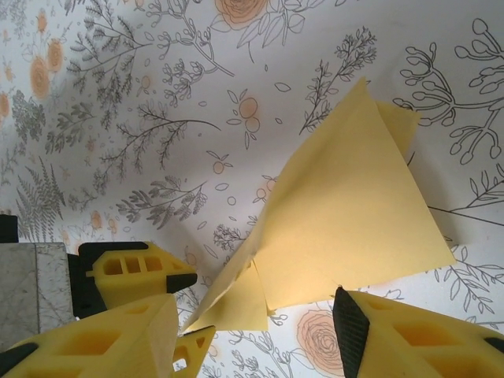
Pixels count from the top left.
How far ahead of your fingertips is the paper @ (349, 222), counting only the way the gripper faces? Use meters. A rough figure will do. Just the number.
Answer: 0.06
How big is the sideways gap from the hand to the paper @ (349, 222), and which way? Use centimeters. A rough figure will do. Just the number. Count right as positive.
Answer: 5
